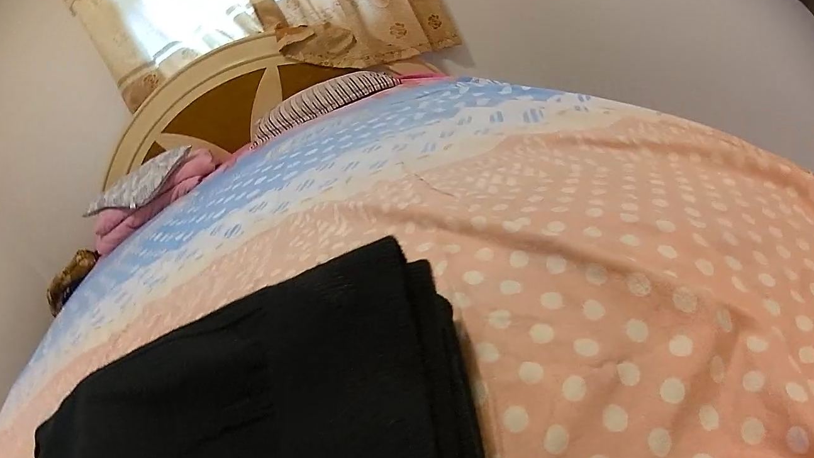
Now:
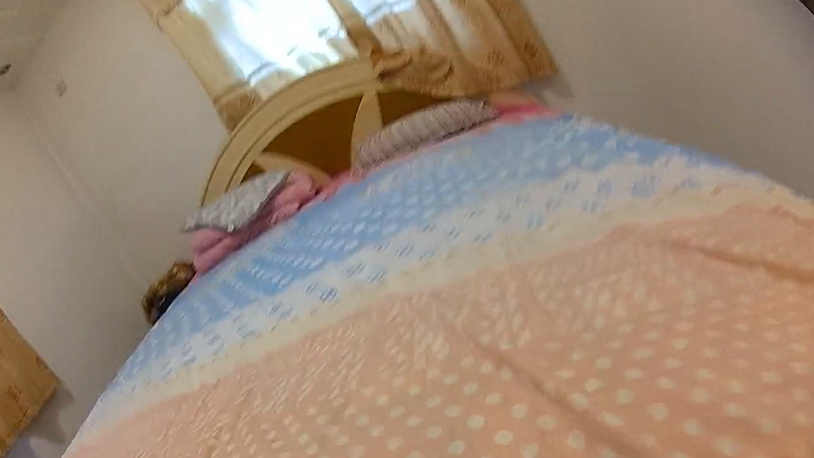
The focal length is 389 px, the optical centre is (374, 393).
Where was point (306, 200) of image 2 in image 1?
[207, 173]
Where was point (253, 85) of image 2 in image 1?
[157, 65]
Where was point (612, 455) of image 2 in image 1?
[519, 256]
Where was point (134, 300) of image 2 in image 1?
[39, 295]
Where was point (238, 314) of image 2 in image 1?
[144, 270]
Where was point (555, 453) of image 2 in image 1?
[466, 265]
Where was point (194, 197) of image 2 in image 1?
[96, 183]
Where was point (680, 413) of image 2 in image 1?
[579, 225]
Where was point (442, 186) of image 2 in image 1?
[341, 137]
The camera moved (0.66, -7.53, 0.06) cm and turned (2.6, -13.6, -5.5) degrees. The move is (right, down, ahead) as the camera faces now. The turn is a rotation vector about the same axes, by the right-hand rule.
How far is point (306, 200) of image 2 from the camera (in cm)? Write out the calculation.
Same point in image 1: (207, 173)
Lens distortion: too large to triangulate
Depth ≈ 132.1 cm
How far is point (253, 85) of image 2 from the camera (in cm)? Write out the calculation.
Same point in image 1: (157, 65)
Lens distortion: too large to triangulate
Depth ≈ 130.5 cm
